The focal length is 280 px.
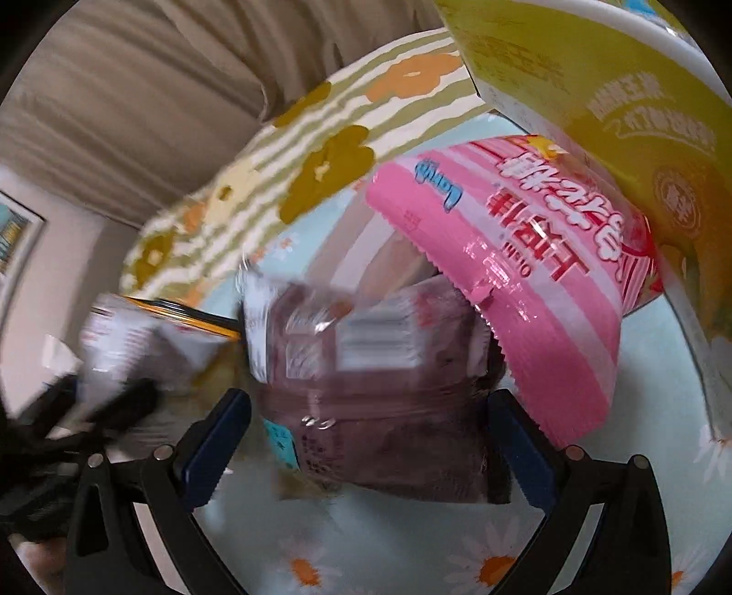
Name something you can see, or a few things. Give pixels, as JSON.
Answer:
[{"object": "pink snack bag", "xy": [517, 284]}, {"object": "yellow-green box", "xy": [618, 92]}, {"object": "purple clear-wrapped snack pack", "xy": [389, 412]}]

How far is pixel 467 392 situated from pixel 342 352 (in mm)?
46

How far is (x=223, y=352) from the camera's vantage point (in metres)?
0.140

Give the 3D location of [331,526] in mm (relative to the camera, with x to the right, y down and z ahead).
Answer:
(-23, 139, 143)

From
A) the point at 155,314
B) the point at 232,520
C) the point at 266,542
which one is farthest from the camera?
the point at 232,520

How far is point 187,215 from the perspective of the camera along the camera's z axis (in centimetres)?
100.8

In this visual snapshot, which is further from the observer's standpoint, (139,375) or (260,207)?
(260,207)

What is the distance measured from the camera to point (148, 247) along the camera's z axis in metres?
0.967

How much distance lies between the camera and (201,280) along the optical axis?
2.440 feet

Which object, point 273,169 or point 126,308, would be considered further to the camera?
point 273,169

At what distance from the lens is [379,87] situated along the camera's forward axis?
2.032 ft

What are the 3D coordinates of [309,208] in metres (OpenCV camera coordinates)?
(-0.121, -0.223, 0.560)

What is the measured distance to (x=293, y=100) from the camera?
0.944 metres

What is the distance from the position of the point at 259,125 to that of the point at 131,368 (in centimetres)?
135.0

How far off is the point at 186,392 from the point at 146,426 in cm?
3.4

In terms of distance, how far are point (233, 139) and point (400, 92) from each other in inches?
36.30

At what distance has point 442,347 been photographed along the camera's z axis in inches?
3.54

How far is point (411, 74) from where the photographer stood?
56.9 centimetres
